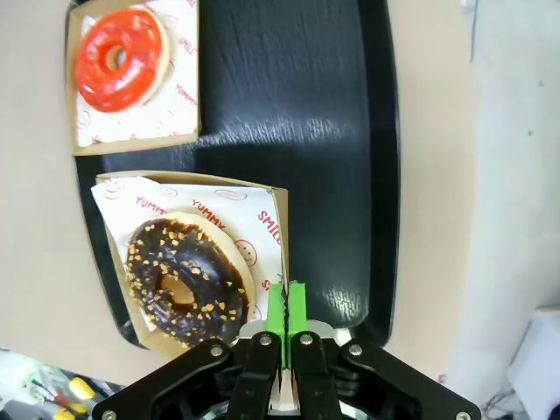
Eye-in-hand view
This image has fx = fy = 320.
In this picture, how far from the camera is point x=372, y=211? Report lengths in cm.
26.7 cm
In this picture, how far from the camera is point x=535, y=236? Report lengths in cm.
110.9 cm
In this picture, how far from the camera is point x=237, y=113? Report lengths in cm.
25.3 cm
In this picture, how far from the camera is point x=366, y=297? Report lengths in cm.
29.4 cm
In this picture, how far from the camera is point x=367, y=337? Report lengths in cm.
29.4 cm
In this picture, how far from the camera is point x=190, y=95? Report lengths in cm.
24.0 cm
